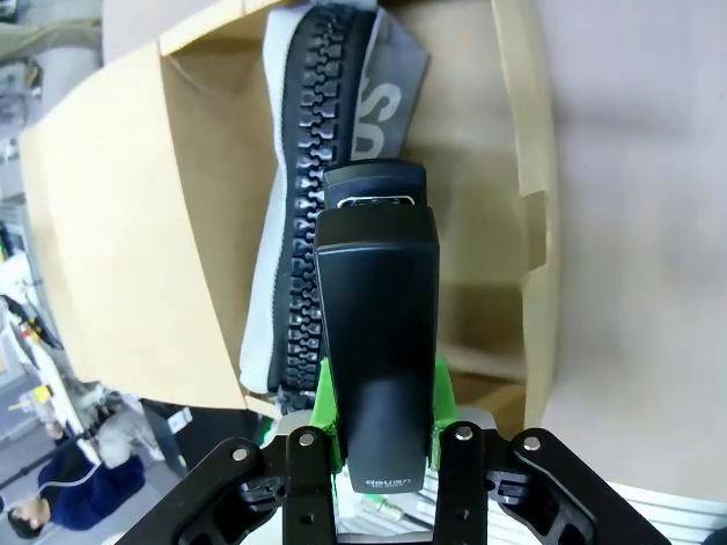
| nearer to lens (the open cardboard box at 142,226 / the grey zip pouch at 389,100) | the grey zip pouch |
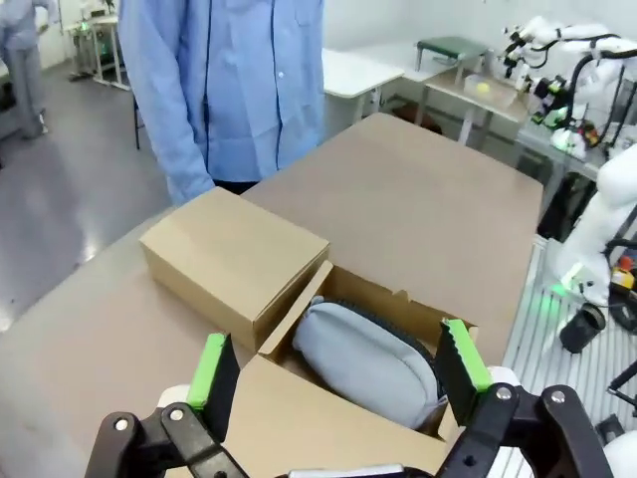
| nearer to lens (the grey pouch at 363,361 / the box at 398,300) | the grey pouch |
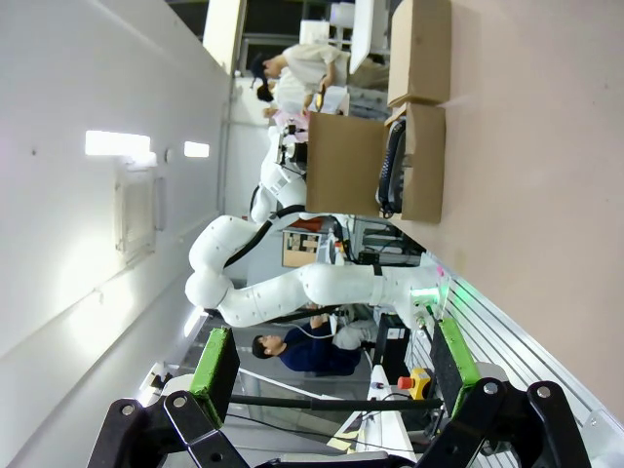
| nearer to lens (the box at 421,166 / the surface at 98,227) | the box at 421,166 |
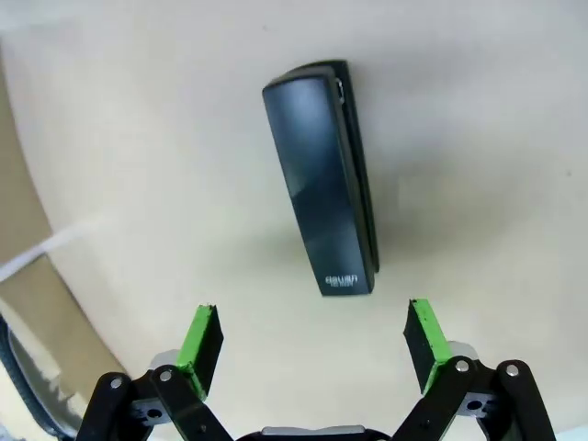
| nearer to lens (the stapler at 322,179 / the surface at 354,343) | the stapler at 322,179 |
